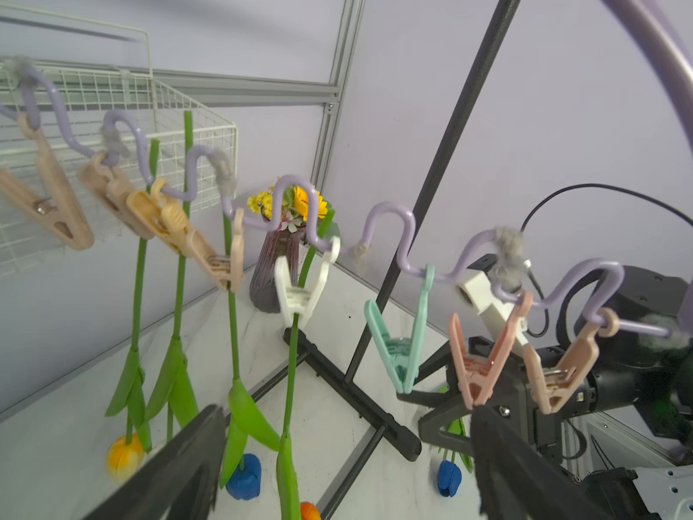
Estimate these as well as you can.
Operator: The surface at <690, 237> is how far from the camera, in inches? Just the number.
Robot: 19.1
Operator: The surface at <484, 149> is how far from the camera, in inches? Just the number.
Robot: 23.4
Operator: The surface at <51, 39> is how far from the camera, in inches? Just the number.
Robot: 11.1
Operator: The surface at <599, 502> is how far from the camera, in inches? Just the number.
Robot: 15.6
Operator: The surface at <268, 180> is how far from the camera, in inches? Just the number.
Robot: 26.2
